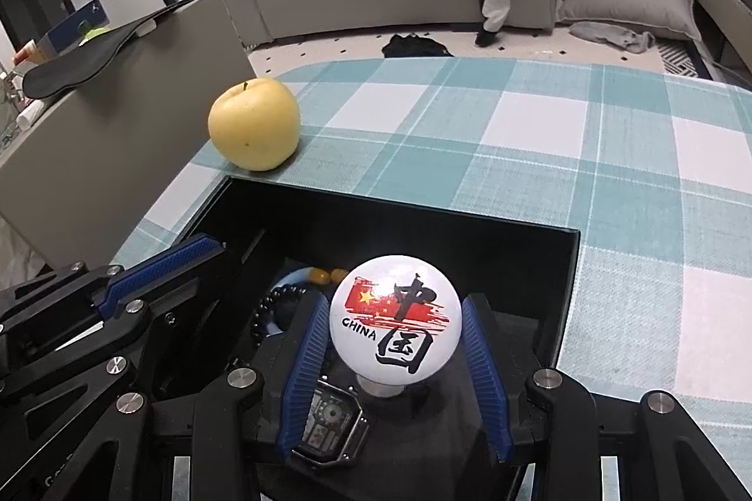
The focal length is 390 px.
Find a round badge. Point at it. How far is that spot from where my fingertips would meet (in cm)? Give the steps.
Where the fingertips would meet: pixel (400, 308), depth ≈ 12.9 cm
Round badge: pixel (393, 312), depth ≈ 11.8 cm
Ahead = object depth - fingertip depth = 11.8 - 12.9 = -1.1 cm
Right of the fingertips ≈ -0.2 cm
Down from the fingertips ≈ -0.2 cm
Total distance = √(ahead² + right² + down²) = √((-1.1)² + (-0.2)² + (-0.2)²) = 1.1 cm
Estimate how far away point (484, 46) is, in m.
1.126
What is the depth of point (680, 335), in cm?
14.8
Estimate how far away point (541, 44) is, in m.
1.077
